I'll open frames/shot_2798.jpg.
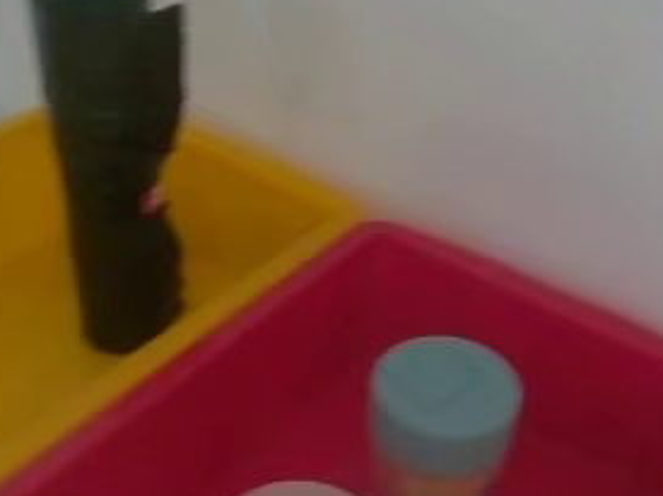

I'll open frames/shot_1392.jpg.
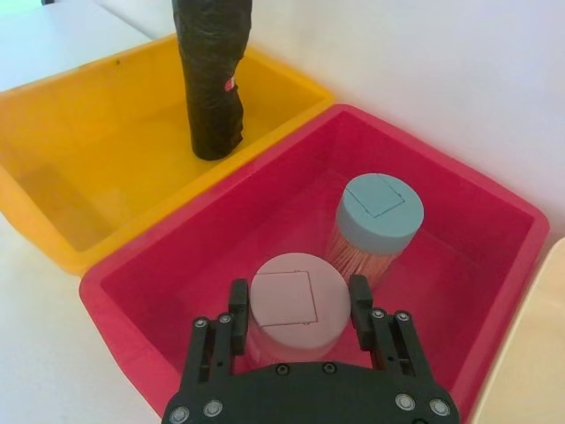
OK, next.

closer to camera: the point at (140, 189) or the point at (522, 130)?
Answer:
The point at (522, 130).
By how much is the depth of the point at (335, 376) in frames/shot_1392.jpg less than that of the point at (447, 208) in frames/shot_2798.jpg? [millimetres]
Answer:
330 millimetres.
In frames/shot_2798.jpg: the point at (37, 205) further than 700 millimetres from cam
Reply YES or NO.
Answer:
NO.
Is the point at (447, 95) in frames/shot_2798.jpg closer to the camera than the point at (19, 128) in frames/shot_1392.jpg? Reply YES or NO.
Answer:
NO.
